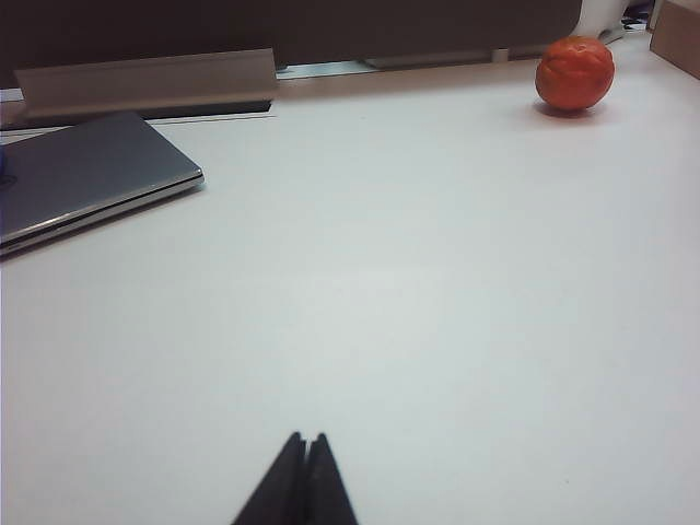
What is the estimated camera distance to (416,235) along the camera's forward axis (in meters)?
0.377

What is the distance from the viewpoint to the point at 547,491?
0.213 meters

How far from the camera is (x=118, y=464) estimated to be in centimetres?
24.0

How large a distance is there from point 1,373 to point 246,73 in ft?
1.689

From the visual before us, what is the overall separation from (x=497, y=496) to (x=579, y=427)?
0.055m

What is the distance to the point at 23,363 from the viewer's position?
0.300 meters

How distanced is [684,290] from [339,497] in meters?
0.306

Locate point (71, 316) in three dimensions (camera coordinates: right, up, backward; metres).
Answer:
(-0.189, -0.037, -0.332)

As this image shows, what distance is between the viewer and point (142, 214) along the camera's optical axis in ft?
1.437

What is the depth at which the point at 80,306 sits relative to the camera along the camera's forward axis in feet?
1.113

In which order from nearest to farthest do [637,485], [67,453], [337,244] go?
1. [637,485]
2. [67,453]
3. [337,244]

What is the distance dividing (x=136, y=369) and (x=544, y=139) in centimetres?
42.0

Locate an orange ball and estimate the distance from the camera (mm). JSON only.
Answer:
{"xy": [574, 73], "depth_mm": 504}

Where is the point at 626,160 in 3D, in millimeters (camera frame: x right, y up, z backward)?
(242, 90, -449)

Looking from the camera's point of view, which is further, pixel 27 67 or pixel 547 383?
pixel 27 67

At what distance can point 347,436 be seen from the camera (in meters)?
0.242

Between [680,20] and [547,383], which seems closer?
[547,383]

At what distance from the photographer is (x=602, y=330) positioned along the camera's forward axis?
28.5 cm
